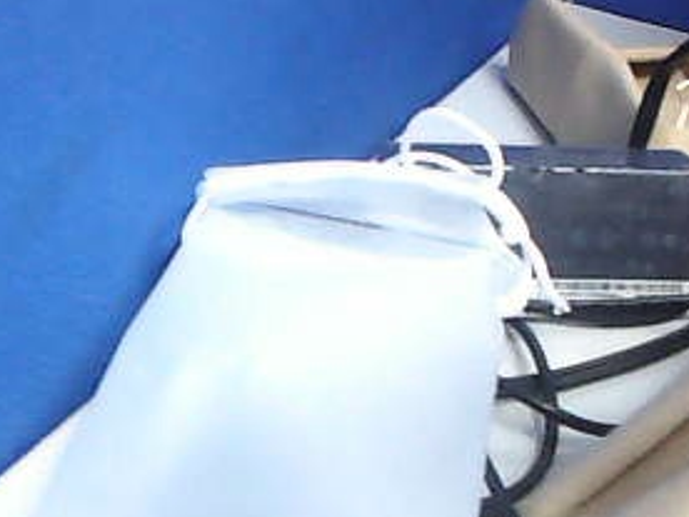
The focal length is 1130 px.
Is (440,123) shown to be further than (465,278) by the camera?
Yes

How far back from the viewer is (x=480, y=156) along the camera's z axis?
35.6 centimetres

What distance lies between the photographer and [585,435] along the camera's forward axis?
0.34m

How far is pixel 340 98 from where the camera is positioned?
42.1 cm

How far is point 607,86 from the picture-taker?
43.9 cm

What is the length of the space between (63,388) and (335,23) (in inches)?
6.34

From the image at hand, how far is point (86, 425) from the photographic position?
27.1 cm

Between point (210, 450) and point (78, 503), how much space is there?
0.03m

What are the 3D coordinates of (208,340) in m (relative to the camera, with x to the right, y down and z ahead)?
(-0.035, 0.021, 0.294)

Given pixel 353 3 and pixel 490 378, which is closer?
pixel 490 378

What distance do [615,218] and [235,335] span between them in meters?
0.14

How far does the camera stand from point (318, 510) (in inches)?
10.03

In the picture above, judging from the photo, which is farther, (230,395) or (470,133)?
(470,133)

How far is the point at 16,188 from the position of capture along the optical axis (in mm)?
272

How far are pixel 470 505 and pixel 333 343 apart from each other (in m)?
0.06

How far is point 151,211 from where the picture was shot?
330 millimetres

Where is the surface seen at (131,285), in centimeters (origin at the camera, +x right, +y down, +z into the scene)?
(-6.3, 0.8, 33.3)

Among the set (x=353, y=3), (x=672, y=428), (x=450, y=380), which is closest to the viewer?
(x=672, y=428)

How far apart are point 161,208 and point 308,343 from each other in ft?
0.23

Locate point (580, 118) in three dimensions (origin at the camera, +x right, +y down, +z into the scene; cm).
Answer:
(9.5, -5.6, 45.6)

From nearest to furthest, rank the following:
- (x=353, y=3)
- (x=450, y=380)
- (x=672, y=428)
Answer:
(x=672, y=428)
(x=450, y=380)
(x=353, y=3)

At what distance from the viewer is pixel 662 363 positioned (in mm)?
365

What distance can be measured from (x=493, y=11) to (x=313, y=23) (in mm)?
184
